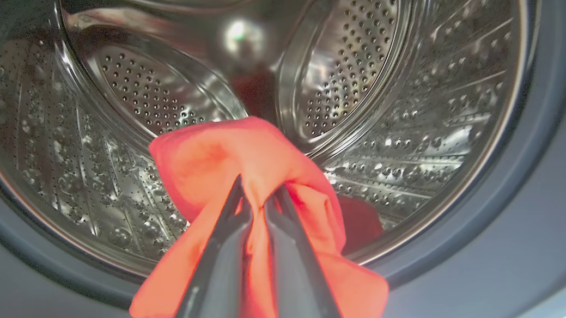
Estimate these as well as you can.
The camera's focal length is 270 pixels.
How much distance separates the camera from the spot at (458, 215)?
20.8 cm

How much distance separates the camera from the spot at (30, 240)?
15.1 cm

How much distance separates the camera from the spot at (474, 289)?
17.6 cm

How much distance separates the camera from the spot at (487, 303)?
16.5 cm

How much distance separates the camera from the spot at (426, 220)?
23.7 cm

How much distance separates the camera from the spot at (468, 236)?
19.3 cm

